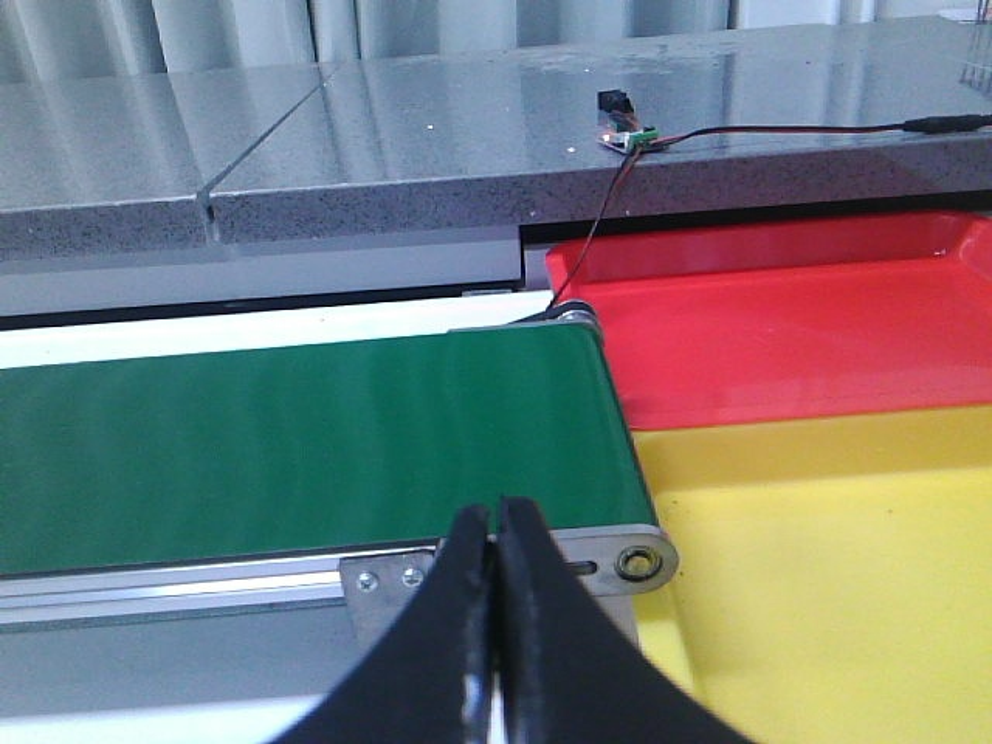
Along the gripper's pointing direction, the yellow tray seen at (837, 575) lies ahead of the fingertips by 17.0 centimeters.
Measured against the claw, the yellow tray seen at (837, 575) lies right.
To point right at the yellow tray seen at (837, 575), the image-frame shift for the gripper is down.
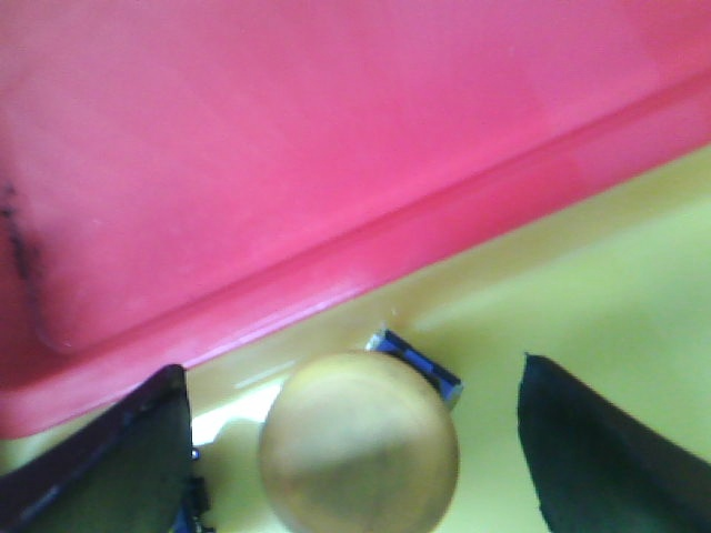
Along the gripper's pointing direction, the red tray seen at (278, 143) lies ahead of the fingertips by 9.8 centimeters.
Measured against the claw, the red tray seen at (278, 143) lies left.
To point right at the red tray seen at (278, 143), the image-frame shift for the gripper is up.
